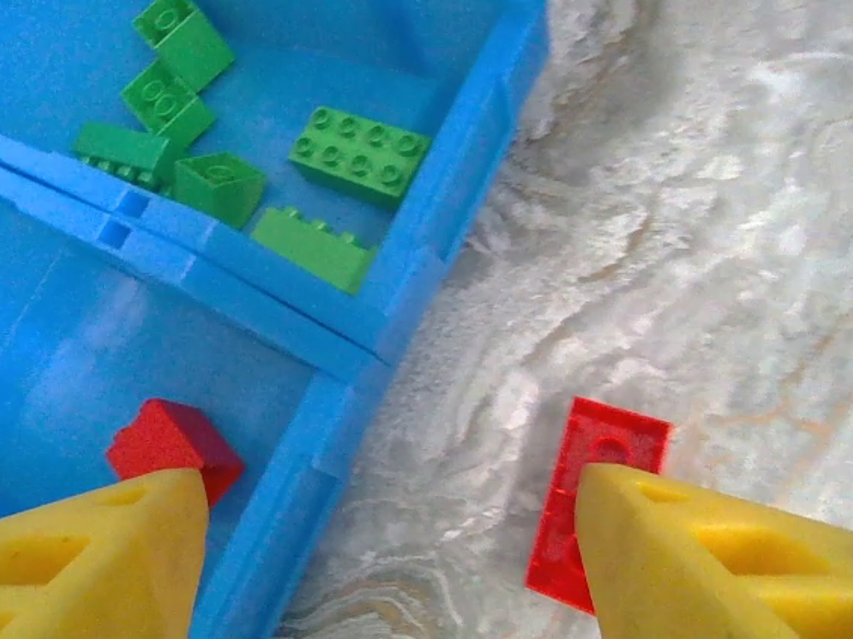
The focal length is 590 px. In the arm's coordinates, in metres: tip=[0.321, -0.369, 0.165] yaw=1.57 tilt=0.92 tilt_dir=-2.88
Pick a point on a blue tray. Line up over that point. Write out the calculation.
Blue tray: pixel (397, 20)
Going straight down, the gripper lands at: (516, 527)
Error right in the picture ~ -0.025 m
Error up in the picture ~ 0.208 m
Picture right, in the arm's axes = (cos(yaw), sin(yaw)) = (cos(1.57), sin(1.57)) = (0.001, 1.000)
Picture up, in the arm's axes = (-sin(yaw), cos(yaw)) = (-1.000, 0.001)
Move = error right * picture right + error up * picture up = -0.025 * (0.001, 1.000) + 0.208 * (-1.000, 0.001) = (-0.208, -0.025) m
New position = tip + move = (0.321, -0.369) + (-0.208, -0.025) = (0.113, -0.394) m
Distance to move = sqrt((-0.208)**2 + (-0.025)**2) = 0.209 m
Lined up before the move (within 0.02 m)? 0.209 >= 0.02, so no
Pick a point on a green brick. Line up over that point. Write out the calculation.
Green brick: pixel (363, 157)
Going straight down, the gripper lands at: (516, 527)
Error right in the picture ~ -0.048 m
Error up in the picture ~ 0.151 m
Picture right, in the arm's axes = (cos(yaw), sin(yaw)) = (cos(1.57), sin(1.57)) = (0.001, 1.000)
Picture up, in the arm's axes = (-sin(yaw), cos(yaw)) = (-1.000, 0.001)
Move = error right * picture right + error up * picture up = -0.048 * (0.001, 1.000) + 0.151 * (-1.000, 0.001) = (-0.151, -0.048) m
New position = tip + move = (0.321, -0.369) + (-0.151, -0.048) = (0.170, -0.417) m
Distance to move = sqrt((-0.151)**2 + (-0.048)**2) = 0.158 m
Lined up before the move (within 0.02 m)? 0.158 >= 0.02, so no
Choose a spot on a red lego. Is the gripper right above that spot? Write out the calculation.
Red lego: pixel (169, 436)
Going straight down, the gripper lands at: (516, 527)
Error right in the picture ~ -0.128 m
Error up in the picture ~ 0.033 m
Picture right, in the arm's axes = (cos(yaw), sin(yaw)) = (cos(1.57), sin(1.57)) = (0.001, 1.000)
Picture up, in the arm's axes = (-sin(yaw), cos(yaw)) = (-1.000, 0.001)
Move = error right * picture right + error up * picture up = -0.128 * (0.001, 1.000) + 0.033 * (-1.000, 0.001) = (-0.033, -0.128) m
New position = tip + move = (0.321, -0.369) + (-0.033, -0.128) = (0.288, -0.497) m
Distance to move = sqrt((-0.033)**2 + (-0.128)**2) = 0.132 m
Lined up (within 0.02 m)? 0.132 >= 0.02, so no
